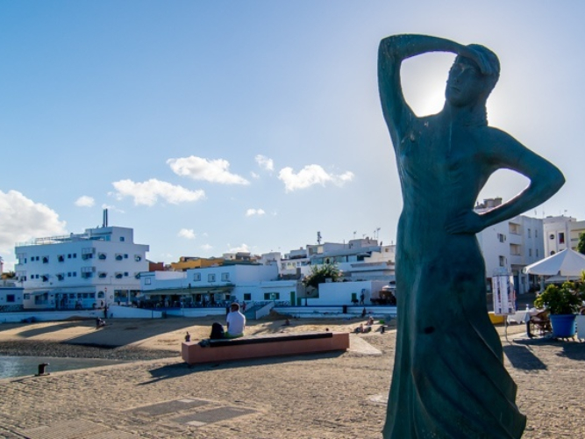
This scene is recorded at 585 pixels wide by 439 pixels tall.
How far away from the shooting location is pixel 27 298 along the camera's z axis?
61309 mm

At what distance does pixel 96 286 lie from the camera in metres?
59.1

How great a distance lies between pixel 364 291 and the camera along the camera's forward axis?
41198mm

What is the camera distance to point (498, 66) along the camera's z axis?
10.2 feet

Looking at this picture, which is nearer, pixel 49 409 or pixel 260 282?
pixel 49 409

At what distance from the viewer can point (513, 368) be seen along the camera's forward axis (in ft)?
32.5

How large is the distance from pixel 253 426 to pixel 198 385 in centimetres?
316

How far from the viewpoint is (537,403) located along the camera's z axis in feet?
23.0

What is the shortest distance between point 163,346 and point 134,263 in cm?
3978

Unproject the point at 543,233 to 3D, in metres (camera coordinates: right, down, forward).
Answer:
(25.75, 1.49, 58.44)

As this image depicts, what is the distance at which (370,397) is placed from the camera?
776cm

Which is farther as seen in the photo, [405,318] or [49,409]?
[49,409]

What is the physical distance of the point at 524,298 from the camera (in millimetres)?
44495

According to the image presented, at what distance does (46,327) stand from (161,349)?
19594 mm

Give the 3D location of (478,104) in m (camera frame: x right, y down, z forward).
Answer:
(1.02, -0.63, 3.13)

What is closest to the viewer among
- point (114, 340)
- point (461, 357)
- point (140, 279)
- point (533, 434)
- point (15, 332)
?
point (461, 357)

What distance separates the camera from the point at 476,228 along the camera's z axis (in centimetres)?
294

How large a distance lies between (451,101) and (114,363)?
20007 millimetres

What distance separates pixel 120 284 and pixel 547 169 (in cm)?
6298

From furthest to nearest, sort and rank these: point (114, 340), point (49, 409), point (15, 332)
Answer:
point (15, 332) → point (114, 340) → point (49, 409)

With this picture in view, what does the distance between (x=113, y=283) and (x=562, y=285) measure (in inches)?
2140

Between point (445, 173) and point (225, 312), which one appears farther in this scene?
point (225, 312)

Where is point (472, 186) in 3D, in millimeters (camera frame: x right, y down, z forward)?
(957, -175, 3027)
